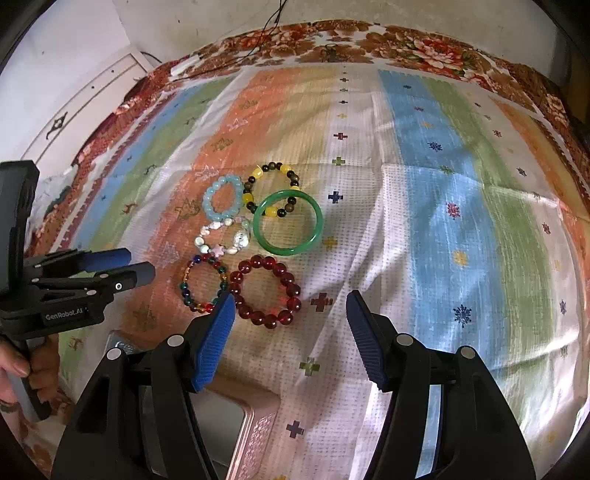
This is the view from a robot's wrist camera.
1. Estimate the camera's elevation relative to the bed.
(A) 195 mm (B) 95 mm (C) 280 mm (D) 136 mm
(A)
